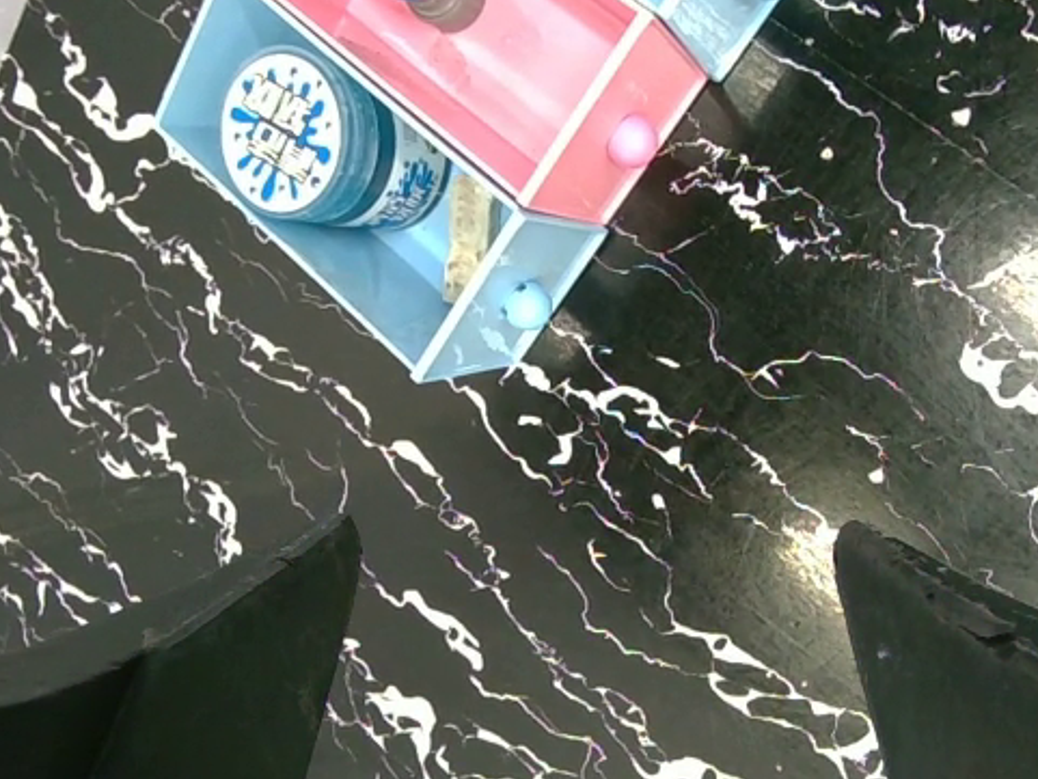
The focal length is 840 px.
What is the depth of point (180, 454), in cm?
45.2
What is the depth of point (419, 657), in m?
0.411
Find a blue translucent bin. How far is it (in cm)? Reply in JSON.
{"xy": [385, 277], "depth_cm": 35.9}
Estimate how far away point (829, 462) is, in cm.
33.4
